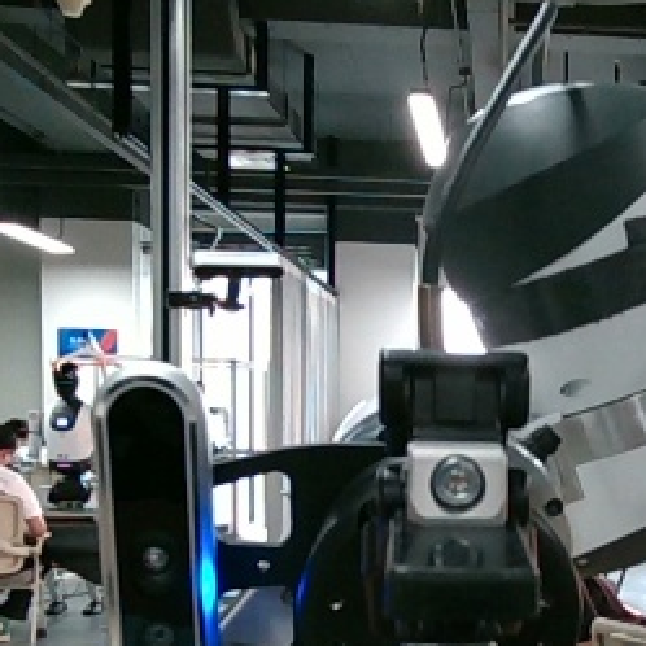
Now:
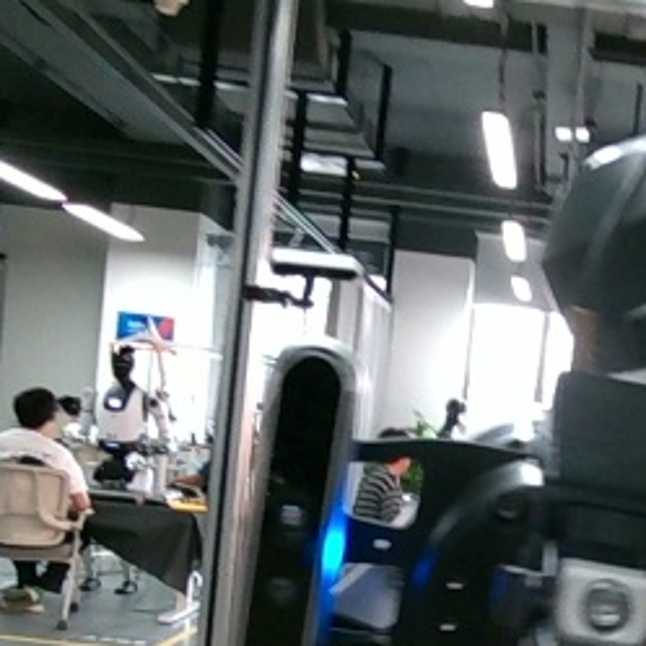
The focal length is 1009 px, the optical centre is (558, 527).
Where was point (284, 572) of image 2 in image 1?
[158, 617]
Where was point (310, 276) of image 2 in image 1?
[234, 276]
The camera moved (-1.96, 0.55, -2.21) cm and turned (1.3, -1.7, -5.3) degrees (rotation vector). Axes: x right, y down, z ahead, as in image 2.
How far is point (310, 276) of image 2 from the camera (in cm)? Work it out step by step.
Match in image 1: (234, 276)
Lens distortion: small
With the camera's turn undone = (234, 276) rotated by (-1.3, 1.7, 5.3) degrees = (291, 275)
Parallax in x = 291 - 310 = -19 px
Pixels from centre = 291 - 558 = -267 px
Depth = (focal length · move right - pixels from centre · move ahead) / parallax = (1009 · (-1.96) - (-267) · (-2.21)) / (-19) = (-1977.64 - 590.07) / (-19) = -2567.71 / (-19) = 135.1 cm
